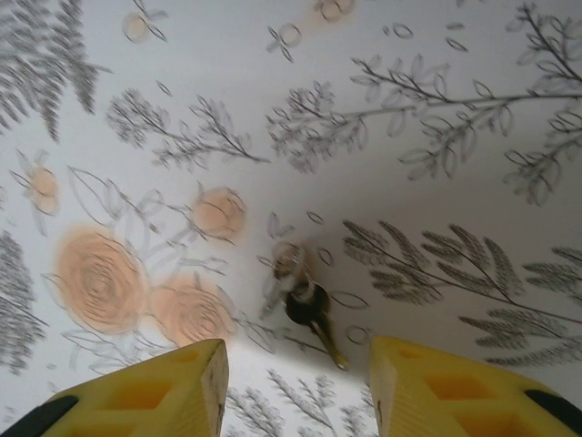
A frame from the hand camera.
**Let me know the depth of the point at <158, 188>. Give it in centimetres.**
That's 11.9 cm.

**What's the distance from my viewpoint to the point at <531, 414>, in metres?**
0.057 m, roughly.

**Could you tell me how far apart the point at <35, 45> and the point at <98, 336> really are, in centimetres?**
Looks like 10.8 cm.

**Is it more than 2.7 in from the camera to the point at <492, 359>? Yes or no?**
Yes

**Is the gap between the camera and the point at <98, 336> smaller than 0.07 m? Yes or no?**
No

